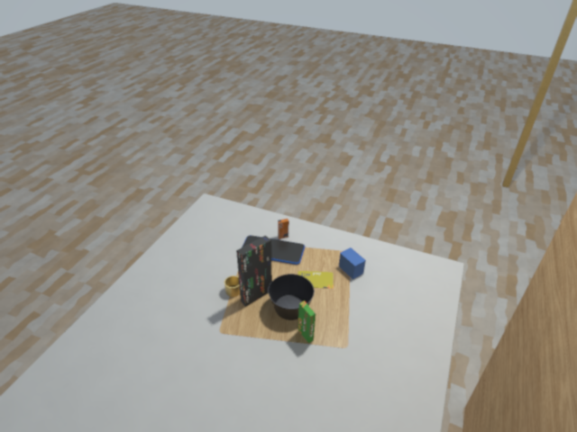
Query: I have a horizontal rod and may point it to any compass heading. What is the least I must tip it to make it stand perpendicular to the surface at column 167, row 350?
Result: 90°
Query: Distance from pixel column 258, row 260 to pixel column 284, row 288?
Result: 4.6 in
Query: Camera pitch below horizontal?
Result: 38°
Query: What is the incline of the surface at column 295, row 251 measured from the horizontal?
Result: 0°
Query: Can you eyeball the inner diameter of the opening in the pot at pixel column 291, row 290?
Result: 3.9 in
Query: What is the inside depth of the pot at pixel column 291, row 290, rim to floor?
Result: 2.2 in
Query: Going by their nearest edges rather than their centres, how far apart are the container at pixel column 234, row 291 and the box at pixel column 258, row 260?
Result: 0.7 in
